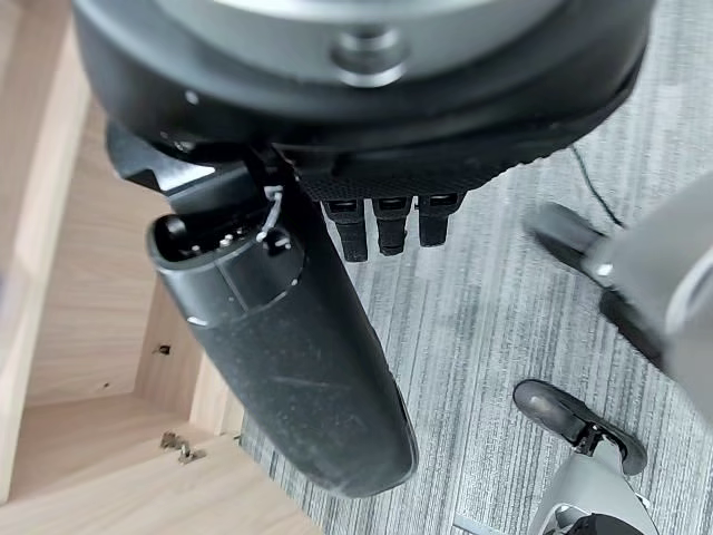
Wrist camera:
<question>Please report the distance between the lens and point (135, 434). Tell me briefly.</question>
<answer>Point (135, 434) sits 27.6 inches from the camera.</answer>
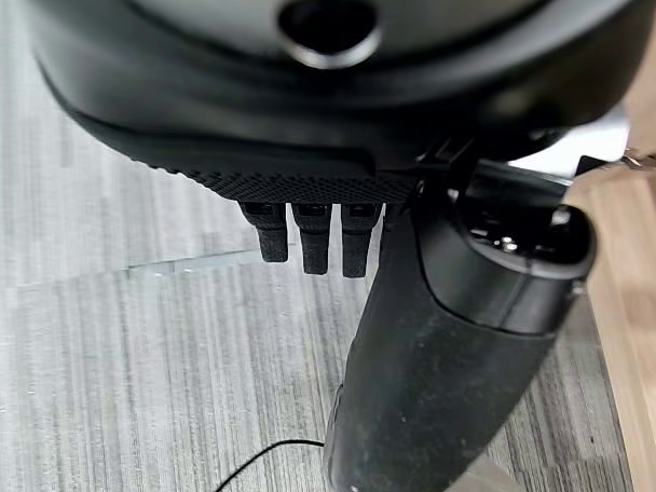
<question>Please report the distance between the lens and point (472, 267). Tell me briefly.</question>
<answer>Point (472, 267) sits 2.3 inches from the camera.</answer>
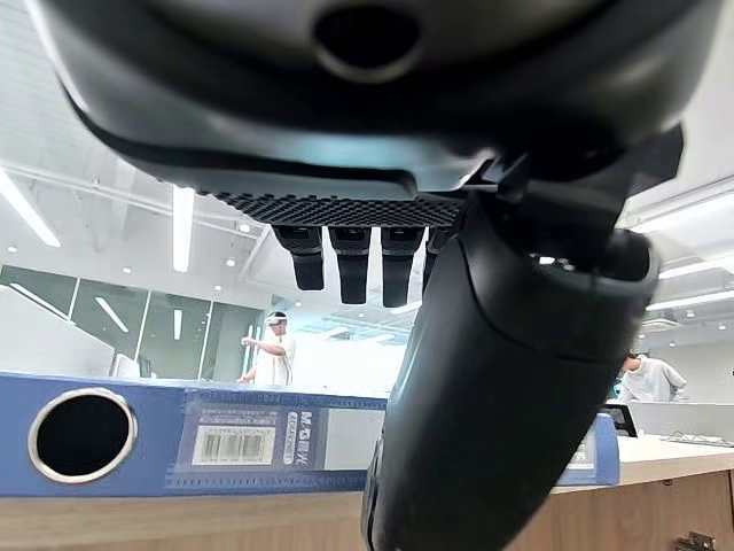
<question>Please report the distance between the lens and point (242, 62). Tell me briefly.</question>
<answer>Point (242, 62) sits 1.9 inches from the camera.</answer>
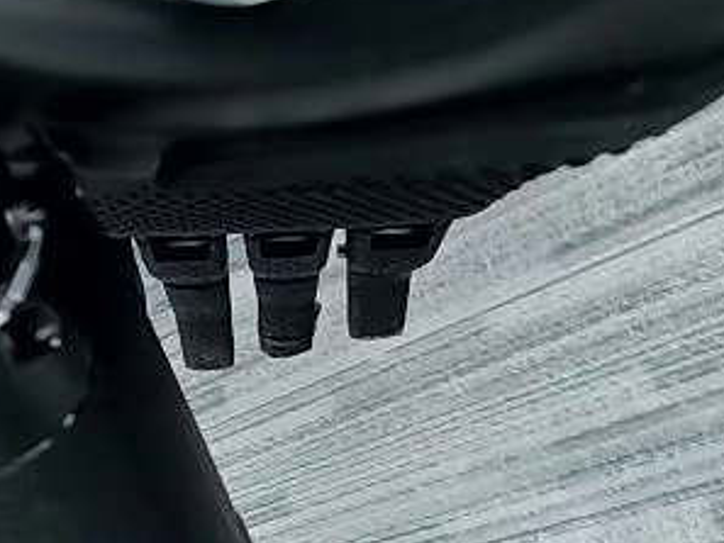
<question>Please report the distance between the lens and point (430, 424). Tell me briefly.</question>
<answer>Point (430, 424) sits 26.0 inches from the camera.</answer>
